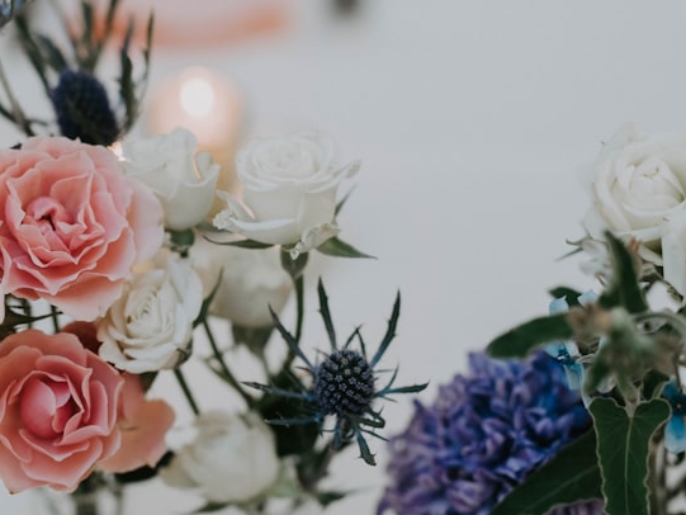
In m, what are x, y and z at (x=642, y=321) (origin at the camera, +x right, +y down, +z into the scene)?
(0.10, 0.02, 0.43)

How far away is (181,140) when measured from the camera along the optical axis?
47 centimetres

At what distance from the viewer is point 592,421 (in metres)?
0.49

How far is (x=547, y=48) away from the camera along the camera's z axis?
3.87ft

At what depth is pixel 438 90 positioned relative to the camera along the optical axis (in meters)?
1.15

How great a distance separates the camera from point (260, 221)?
46 centimetres

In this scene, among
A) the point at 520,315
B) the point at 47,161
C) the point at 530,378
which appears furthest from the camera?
the point at 520,315

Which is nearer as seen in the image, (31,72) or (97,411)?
(97,411)

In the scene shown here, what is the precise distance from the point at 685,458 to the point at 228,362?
0.75 feet

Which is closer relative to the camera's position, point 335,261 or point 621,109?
point 335,261

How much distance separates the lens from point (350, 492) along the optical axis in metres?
0.54

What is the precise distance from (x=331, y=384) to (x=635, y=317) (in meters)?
0.11

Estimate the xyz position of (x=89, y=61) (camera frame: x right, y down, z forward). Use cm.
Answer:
(-11, -9, 56)

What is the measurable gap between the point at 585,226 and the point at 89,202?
18cm

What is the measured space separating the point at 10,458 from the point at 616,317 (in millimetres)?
214

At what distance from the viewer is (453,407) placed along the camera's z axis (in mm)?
545

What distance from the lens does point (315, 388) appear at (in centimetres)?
47

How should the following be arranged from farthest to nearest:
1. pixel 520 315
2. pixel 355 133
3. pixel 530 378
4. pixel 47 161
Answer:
pixel 355 133 → pixel 520 315 → pixel 530 378 → pixel 47 161

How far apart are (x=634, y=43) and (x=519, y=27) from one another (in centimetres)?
10

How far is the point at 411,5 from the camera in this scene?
1208mm

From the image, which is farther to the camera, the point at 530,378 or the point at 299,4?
the point at 299,4

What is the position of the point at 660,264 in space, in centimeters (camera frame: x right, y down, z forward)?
(11, 0, 46)

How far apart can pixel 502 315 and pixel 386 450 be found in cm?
26
